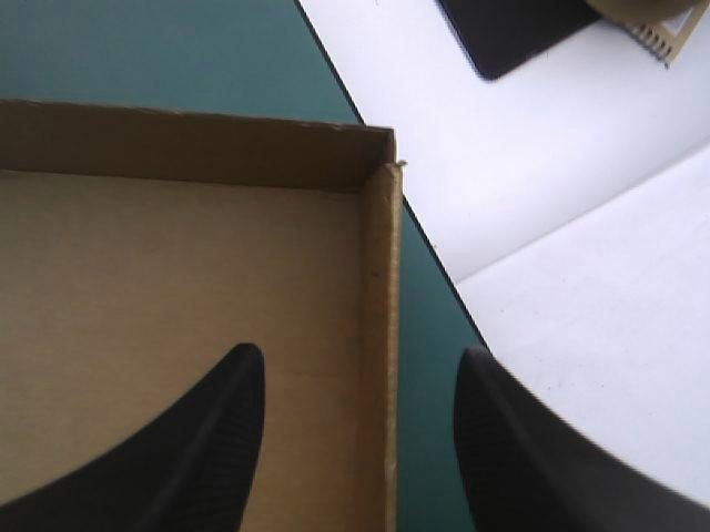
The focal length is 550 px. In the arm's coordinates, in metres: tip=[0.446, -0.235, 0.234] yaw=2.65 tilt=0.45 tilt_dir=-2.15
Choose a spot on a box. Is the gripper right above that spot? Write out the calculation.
Box: at (169, 238)
Spot straight below the gripper: (341, 331)
Error right in the image ≈ -0.084 m
Error up in the image ≈ 0.043 m
Image right, in the arm's axes = (cos(yaw), sin(yaw)) = (cos(2.65), sin(2.65)) = (-0.882, 0.472)
Image up, in the arm's axes = (-sin(yaw), cos(yaw)) = (-0.472, -0.882)
Move = error right · image right + error up · image up = -0.084 · (-0.882, 0.472) + 0.043 · (-0.472, -0.882) = (0.054, -0.078) m
Goal = tip + move = (0.446, -0.235) + (0.054, -0.078) = (0.500, -0.313) m
Distance to move = √(0.054² + (-0.078)²) = 0.095 m
Lined up (within 0.02 m)? 0.095 ≥ 0.02, so no
